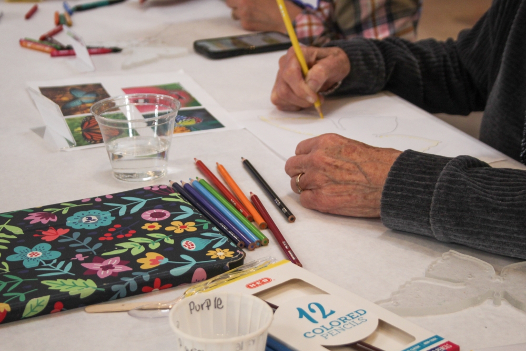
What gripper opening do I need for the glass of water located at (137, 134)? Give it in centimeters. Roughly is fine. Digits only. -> 9
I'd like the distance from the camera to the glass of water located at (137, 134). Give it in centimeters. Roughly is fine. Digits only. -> 77
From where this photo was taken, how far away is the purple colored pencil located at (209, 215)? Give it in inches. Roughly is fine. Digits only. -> 27
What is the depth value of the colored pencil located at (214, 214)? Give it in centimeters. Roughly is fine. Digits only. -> 69
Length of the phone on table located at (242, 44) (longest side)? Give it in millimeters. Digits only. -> 159
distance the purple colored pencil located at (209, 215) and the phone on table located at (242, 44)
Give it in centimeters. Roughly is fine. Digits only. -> 61
